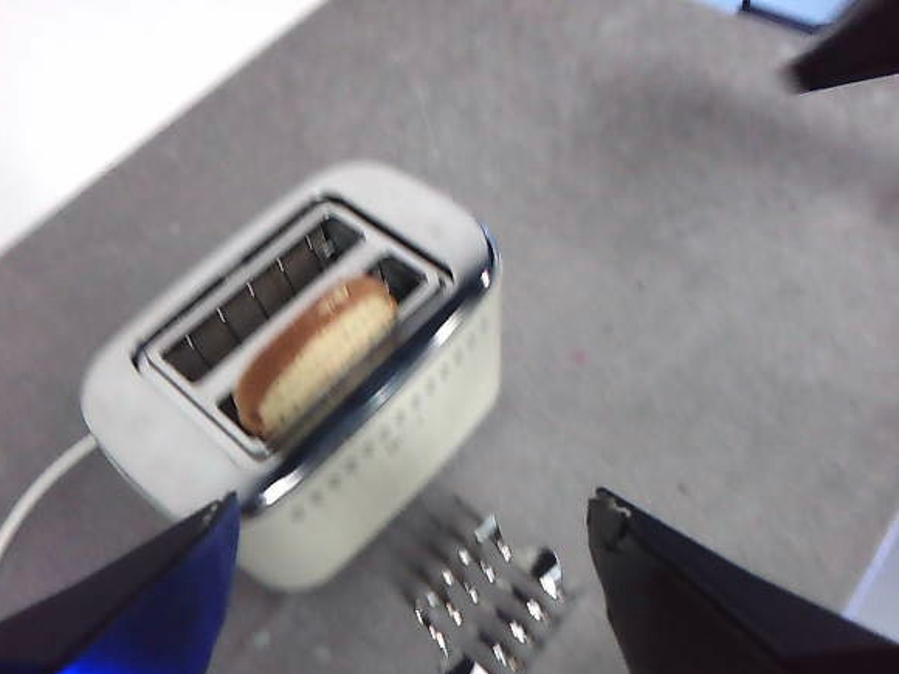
If I wanted my jaws lined up with the toaster at x=372, y=453, how far would I slide sideways, in cm? Reply in plain English.
Answer: The horizontal offset in the image from the tool tip to the toaster at x=372, y=453 is 2.4 cm left.
In the approach direction, what's the distance between the fingertips and the toaster at x=372, y=453, in cm? Reply in plain English.
Answer: The along-axis distance from the fingertips to the toaster at x=372, y=453 works out to 25.4 cm.
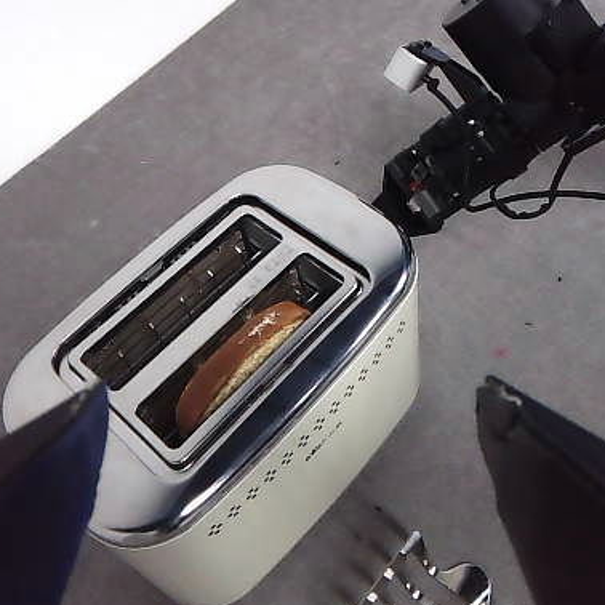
If I wanted my jaws lined up with the toaster at x=236, y=402, how far would I slide sideways, in cm? Reply in plain English.
Answer: The horizontal offset in the image from the tool tip to the toaster at x=236, y=402 is 3.1 cm left.
In the approach direction, what's the distance between the fingertips and the rack at x=426, y=600, in cm? Reply in plain English.
Answer: The along-axis distance from the fingertips to the rack at x=426, y=600 works out to 26.1 cm.
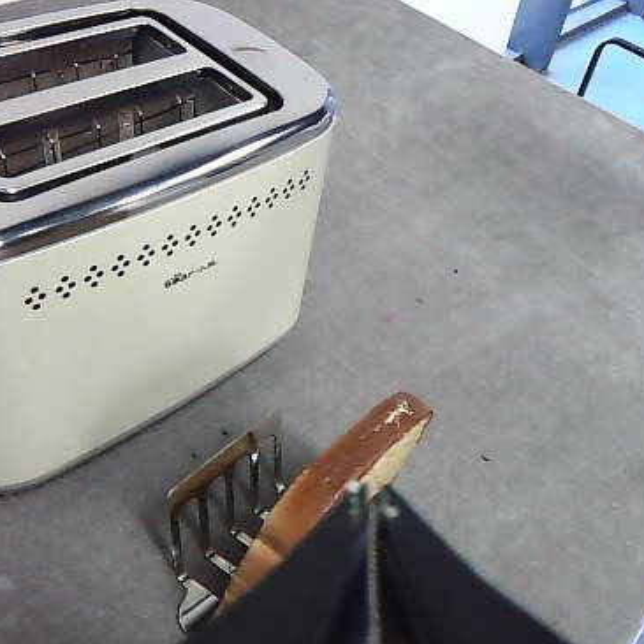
If I wanted my jaws lined up with the rack at x=220, y=511, how far would I slide sideways, in cm? Reply in plain English.
Answer: The horizontal offset in the image from the tool tip to the rack at x=220, y=511 is 8.5 cm left.
In the approach direction, what's the distance between the fingertips and the rack at x=220, y=511, in cm? Reply in plain English.
Answer: The along-axis distance from the fingertips to the rack at x=220, y=511 works out to 27.3 cm.
